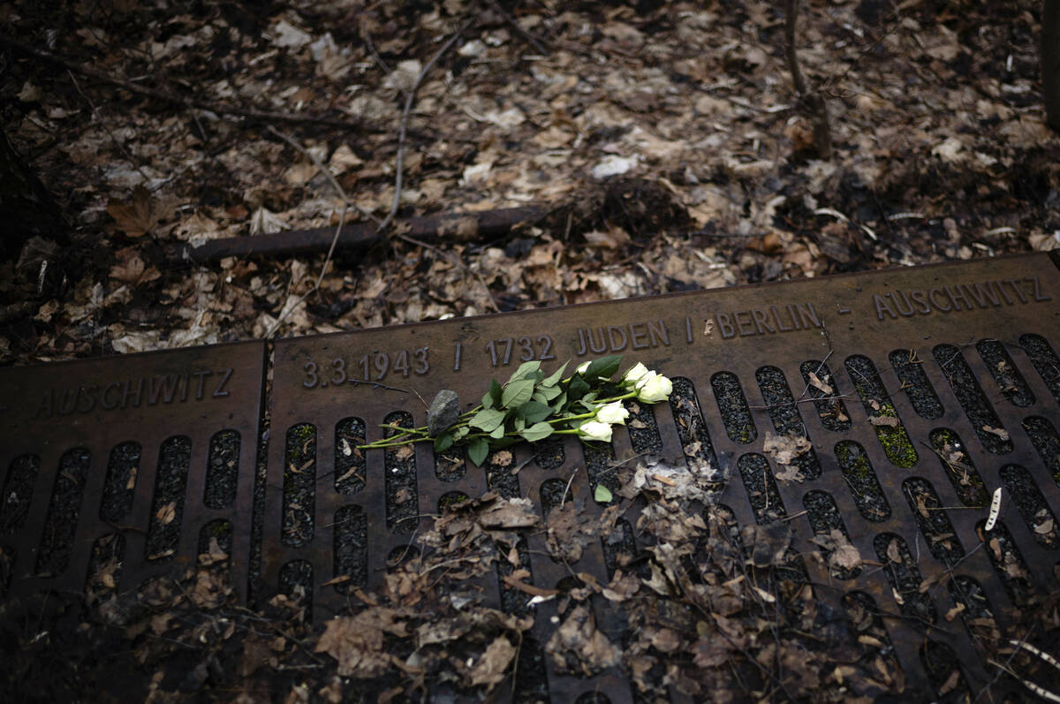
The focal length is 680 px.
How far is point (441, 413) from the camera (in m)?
1.962
